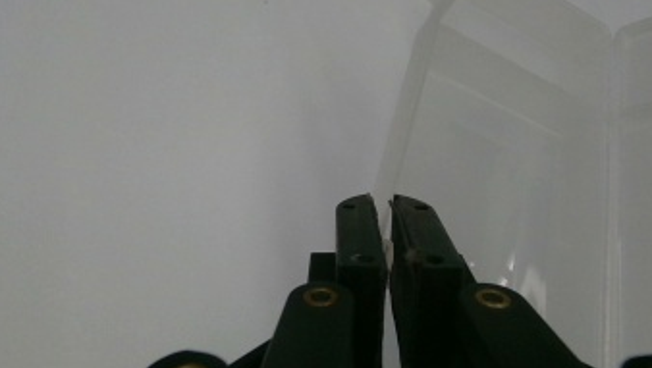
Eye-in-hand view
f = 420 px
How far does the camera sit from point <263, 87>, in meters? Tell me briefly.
The camera is separated from point <263, 87> by 0.195 m.

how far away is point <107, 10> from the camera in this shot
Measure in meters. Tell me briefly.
The depth of point <107, 10> is 0.202 m.

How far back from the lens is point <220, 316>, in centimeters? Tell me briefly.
Point <220, 316> sits 14.9 cm from the camera.

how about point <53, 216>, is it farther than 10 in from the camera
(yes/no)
No

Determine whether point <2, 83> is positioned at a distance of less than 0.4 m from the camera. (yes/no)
Yes

